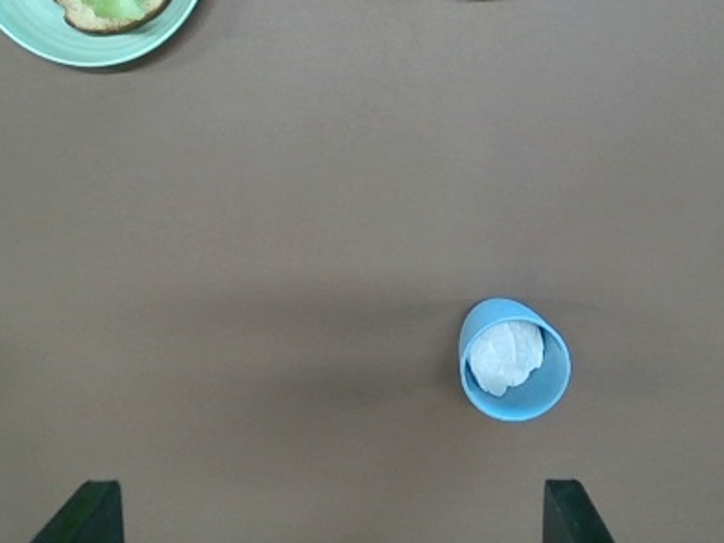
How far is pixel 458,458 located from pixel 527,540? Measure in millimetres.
100 millimetres
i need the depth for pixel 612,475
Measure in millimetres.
638 millimetres
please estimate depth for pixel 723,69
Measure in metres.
0.562 metres
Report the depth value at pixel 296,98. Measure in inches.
23.1 inches
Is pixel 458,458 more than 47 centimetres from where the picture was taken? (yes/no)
yes
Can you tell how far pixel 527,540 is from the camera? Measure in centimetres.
65.5 centimetres
